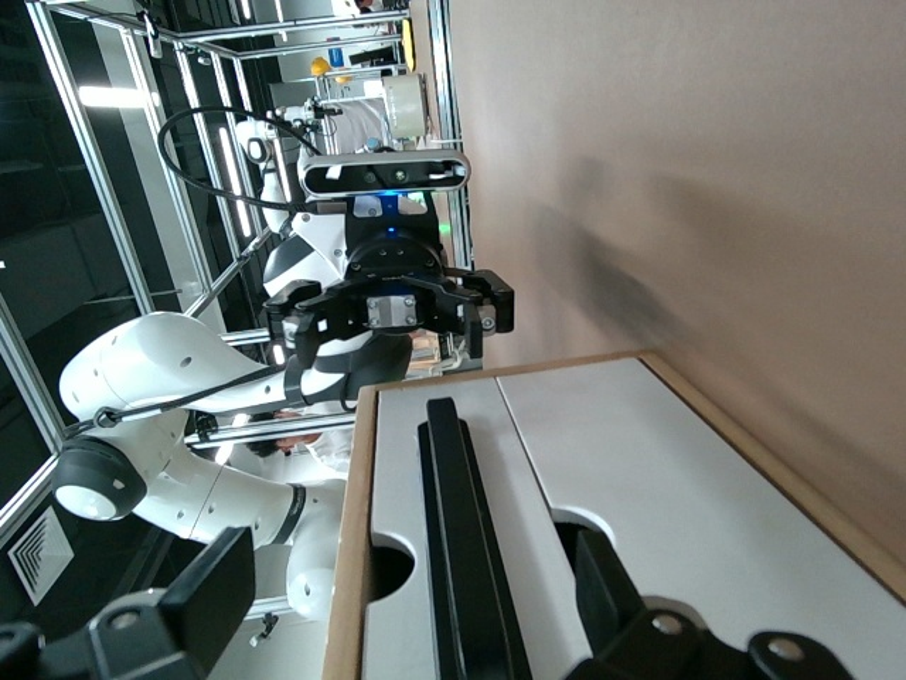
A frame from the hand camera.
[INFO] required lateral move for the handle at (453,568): right
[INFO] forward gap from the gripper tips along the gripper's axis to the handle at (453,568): 1.9 cm
